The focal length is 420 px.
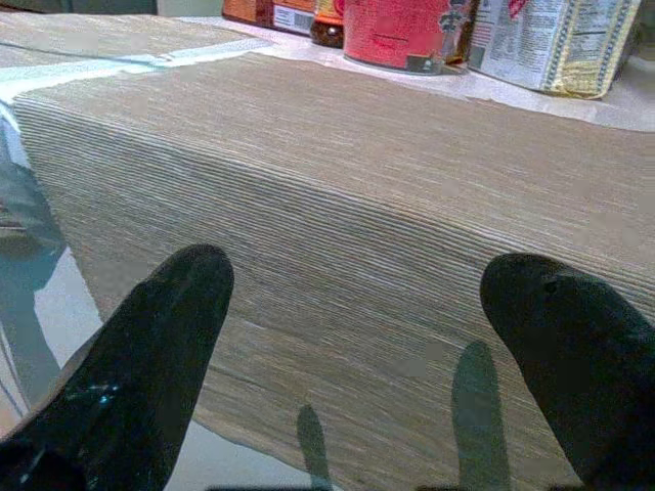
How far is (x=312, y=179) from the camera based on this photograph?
14.0 centimetres

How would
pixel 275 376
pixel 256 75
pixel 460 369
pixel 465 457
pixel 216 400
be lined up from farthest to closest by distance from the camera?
pixel 256 75
pixel 216 400
pixel 275 376
pixel 465 457
pixel 460 369

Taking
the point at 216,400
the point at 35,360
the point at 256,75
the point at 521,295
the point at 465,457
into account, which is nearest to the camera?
the point at 521,295

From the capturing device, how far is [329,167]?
5.89 inches

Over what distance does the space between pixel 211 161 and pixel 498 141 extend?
0.477ft

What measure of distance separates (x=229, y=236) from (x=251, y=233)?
0.011 metres

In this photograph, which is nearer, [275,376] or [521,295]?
[521,295]

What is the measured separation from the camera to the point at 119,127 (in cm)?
16.0

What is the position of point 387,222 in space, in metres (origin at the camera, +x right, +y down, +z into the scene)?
(0.019, -0.006, 0.131)

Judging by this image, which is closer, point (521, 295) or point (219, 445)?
point (521, 295)

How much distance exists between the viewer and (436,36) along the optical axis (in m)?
0.370

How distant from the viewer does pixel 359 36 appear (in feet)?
1.261

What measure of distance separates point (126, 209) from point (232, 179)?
6.0 cm

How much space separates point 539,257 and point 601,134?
0.715 ft

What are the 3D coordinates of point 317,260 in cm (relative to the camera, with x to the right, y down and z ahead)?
(-0.3, 0.7, 14.7)

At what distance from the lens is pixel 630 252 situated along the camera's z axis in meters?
0.124

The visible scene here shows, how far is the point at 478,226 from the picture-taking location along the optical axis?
126mm

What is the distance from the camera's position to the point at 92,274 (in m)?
0.218

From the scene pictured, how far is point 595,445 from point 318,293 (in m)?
0.099

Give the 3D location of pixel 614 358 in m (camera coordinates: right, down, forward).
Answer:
(0.045, 0.018, 0.063)

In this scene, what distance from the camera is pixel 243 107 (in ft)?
0.661

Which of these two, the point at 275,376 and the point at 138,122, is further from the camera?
the point at 275,376

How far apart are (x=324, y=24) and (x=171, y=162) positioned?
0.388 m
